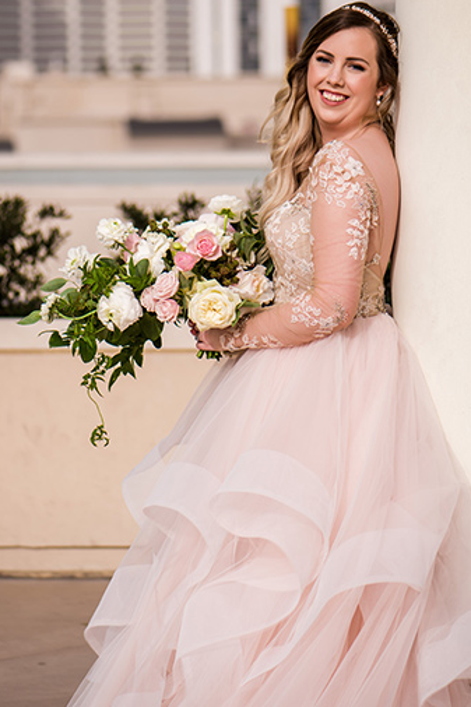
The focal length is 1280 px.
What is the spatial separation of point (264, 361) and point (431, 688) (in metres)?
0.93

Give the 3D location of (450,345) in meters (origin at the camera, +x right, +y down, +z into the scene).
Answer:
(0.55, -0.02, 3.28)

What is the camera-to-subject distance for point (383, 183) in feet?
10.9

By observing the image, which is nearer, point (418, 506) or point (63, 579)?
point (418, 506)

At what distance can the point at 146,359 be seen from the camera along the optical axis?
540 cm

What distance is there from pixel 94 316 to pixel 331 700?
1.15 metres

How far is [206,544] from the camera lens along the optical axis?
3.24 m

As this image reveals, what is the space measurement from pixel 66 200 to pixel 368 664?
12.7 m

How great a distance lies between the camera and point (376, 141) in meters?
3.39

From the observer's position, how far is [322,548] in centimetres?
310

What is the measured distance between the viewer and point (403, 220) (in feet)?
11.1

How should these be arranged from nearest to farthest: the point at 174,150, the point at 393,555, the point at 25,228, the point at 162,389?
the point at 393,555
the point at 162,389
the point at 25,228
the point at 174,150

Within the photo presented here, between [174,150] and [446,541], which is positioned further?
[174,150]

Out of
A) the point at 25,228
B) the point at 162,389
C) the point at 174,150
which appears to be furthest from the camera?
the point at 174,150

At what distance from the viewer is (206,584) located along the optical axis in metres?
3.17

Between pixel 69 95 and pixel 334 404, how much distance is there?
6990 cm

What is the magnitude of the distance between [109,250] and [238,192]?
10.1 m

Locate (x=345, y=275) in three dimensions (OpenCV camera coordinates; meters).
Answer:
(0.27, -0.19, 3.15)

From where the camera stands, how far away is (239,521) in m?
3.14

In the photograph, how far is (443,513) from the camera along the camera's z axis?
10.1 feet

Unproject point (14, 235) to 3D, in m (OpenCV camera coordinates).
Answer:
(-1.05, -0.56, 6.08)

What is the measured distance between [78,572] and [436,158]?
295 centimetres

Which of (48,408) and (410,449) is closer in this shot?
(410,449)
